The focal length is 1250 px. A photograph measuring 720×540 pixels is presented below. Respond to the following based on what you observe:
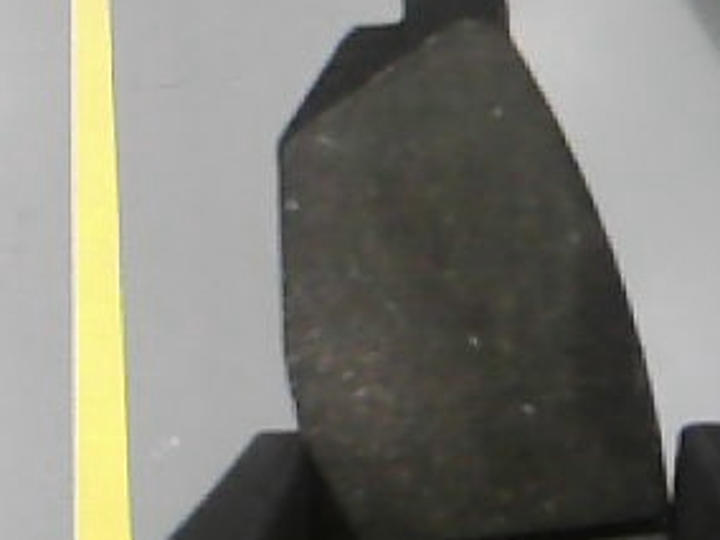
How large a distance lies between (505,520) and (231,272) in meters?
1.49

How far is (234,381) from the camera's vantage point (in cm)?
149.0

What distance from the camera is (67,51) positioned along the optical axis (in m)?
1.89

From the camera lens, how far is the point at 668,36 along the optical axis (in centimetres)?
206.4

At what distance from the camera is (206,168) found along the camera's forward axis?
1.74m

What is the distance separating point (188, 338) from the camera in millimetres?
1533

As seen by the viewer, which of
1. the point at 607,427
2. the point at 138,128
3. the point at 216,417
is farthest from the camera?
the point at 138,128

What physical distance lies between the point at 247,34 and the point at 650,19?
0.69 metres

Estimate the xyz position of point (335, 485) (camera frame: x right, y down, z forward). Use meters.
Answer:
(-0.002, 0.022, 0.128)

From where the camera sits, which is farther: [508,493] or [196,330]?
[196,330]

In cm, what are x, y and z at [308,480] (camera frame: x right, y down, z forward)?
(-0.5, 2.1, 12.7)

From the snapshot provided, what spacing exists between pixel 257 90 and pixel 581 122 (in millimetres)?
490

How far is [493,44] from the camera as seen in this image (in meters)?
0.13

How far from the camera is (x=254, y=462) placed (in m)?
0.12

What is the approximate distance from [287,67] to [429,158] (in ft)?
5.93

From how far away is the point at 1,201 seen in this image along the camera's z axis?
1674 millimetres

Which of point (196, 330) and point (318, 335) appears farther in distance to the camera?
point (196, 330)

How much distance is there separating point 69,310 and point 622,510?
4.833 ft

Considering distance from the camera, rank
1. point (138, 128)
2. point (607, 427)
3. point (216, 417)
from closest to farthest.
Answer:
point (607, 427), point (216, 417), point (138, 128)

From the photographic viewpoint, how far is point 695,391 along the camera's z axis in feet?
5.06

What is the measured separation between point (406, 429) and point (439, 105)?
0.03 meters

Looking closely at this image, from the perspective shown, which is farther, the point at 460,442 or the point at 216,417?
the point at 216,417

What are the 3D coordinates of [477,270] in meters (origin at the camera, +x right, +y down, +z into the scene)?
(0.012, 0.000, 0.126)
